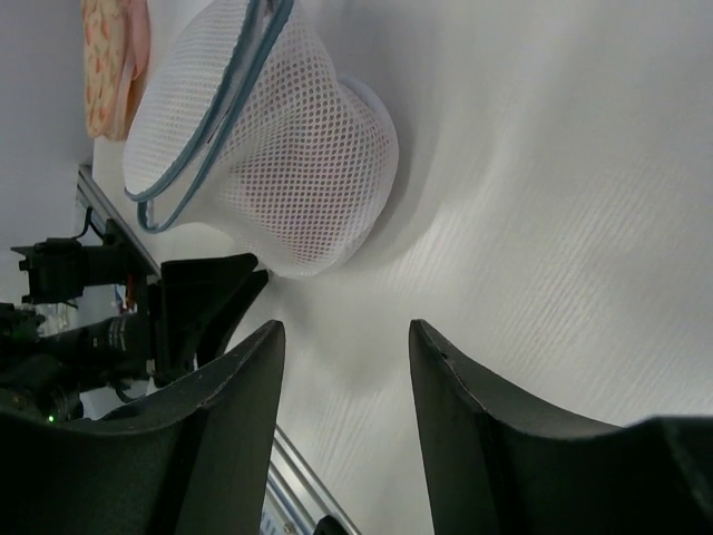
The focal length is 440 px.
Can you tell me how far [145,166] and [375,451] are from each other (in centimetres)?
26.7

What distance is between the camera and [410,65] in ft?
0.944

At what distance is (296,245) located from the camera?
0.300 meters

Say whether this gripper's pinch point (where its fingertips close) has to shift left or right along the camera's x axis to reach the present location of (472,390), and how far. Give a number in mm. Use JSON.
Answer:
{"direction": "right", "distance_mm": 27}

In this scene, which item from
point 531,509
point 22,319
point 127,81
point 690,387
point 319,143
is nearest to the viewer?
point 531,509

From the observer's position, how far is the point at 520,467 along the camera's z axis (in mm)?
53

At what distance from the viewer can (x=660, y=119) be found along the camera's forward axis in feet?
0.644

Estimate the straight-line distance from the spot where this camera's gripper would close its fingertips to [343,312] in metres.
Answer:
0.210

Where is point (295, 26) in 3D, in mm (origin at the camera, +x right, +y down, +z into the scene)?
(-31, -124, 219)

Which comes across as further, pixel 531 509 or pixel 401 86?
pixel 401 86

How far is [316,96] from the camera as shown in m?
0.239

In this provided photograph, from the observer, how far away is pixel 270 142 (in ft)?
0.807

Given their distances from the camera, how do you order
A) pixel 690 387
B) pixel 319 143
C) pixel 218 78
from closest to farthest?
pixel 690 387 → pixel 218 78 → pixel 319 143

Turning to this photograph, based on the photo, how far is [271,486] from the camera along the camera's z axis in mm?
461

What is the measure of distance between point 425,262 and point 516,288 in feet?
0.215

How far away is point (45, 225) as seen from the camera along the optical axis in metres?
0.875

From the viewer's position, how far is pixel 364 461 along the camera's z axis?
0.358m

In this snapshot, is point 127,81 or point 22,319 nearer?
point 22,319

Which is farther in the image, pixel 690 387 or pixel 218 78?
pixel 218 78

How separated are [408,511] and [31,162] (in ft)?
2.904

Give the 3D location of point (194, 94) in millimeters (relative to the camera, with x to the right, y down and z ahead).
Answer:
(-90, -98, 241)

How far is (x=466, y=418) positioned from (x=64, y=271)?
0.665 meters

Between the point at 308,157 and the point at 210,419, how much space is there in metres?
0.208

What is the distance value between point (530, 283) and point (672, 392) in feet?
0.273

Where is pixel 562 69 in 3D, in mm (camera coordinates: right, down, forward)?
(106, -104, 223)

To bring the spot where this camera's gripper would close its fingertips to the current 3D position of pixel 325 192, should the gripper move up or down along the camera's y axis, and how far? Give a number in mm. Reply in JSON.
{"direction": "up", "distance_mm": 70}

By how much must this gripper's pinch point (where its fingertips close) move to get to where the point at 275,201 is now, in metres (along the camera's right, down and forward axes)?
(-0.047, -0.064, 0.125)
